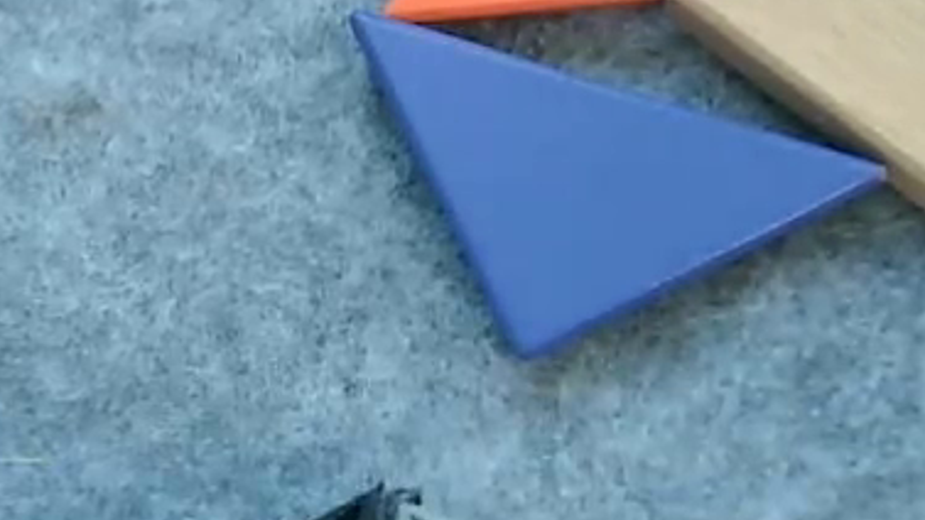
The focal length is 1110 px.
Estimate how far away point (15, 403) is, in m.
0.141
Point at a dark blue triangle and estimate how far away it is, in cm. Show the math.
Pixel: (614, 187)
Opposite edges: (542, 353), (620, 90)
Size in the image = √((620 − 542)² + (353 − 90)²) = 274 px
Actual size ≈ 3.1 cm
Distance = focal length × actual size / size in the image = 1110 × 3.1 / 274 = 12.6 cm
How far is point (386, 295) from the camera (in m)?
0.137
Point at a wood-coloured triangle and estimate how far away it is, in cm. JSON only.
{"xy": [872, 65], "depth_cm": 12.5}
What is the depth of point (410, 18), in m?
0.133
